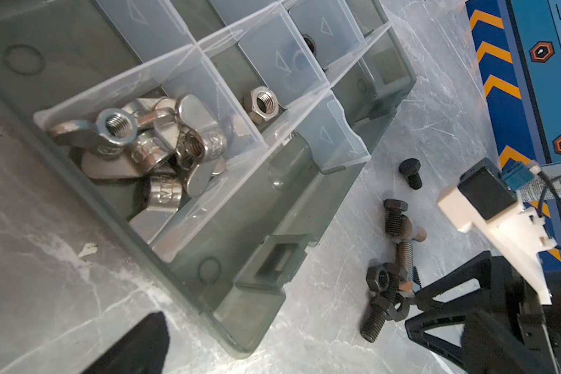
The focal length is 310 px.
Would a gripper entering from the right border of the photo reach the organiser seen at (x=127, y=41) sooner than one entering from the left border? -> no
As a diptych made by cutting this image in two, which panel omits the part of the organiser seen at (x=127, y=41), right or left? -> right
